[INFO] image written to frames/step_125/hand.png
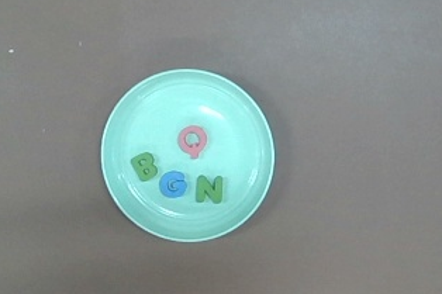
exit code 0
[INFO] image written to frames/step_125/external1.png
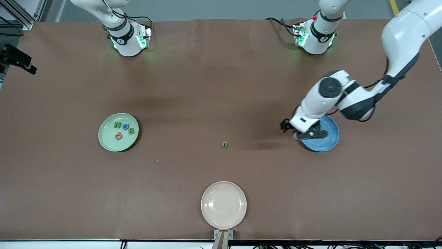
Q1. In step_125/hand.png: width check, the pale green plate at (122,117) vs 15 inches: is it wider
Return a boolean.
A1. False

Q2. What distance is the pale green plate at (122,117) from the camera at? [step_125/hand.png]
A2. 24.6 inches.

